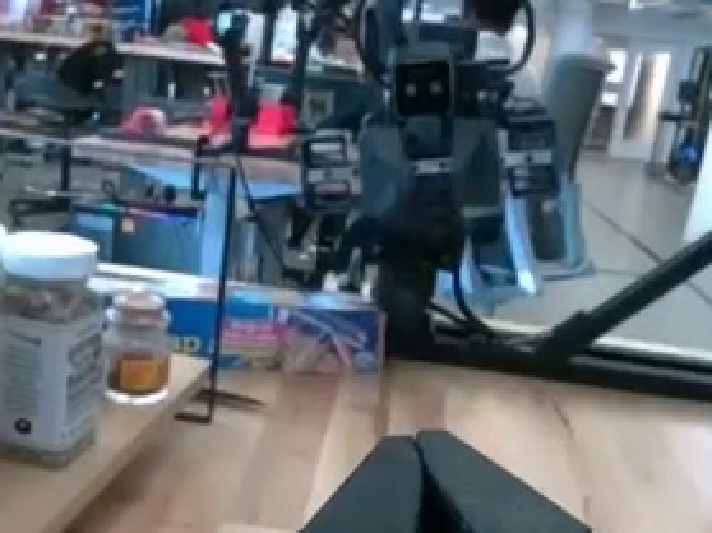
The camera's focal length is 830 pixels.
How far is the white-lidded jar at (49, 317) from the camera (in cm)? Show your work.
Actual span ~ 11.2 cm
Endpoints: (49, 233), (49, 465)
Span in the image = 465 - 233 = 232 px
Distance from the camera = focal length * actual span / span in the image = 830 * 11.2 / 232 = 40.1 cm
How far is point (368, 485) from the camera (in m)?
0.086
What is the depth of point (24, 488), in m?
0.376
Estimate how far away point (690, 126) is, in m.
3.620
